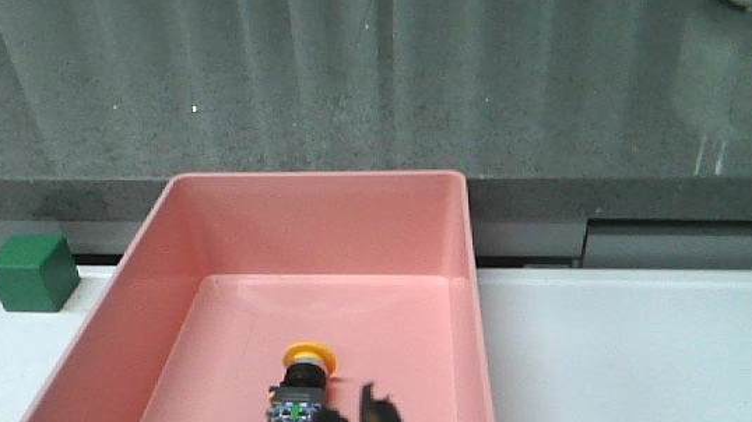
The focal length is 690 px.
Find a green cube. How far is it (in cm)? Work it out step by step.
Pixel: (32, 270)
Edges: (32, 235), (32, 310)
Size in the image = 310 - 235 = 75 px
Actual size ~ 6.5 cm
Distance = focal length * actual size / size in the image = 690 * 6.5 / 75 = 59.8 cm
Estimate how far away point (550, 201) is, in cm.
56.5
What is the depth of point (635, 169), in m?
0.554
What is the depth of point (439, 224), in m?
0.566
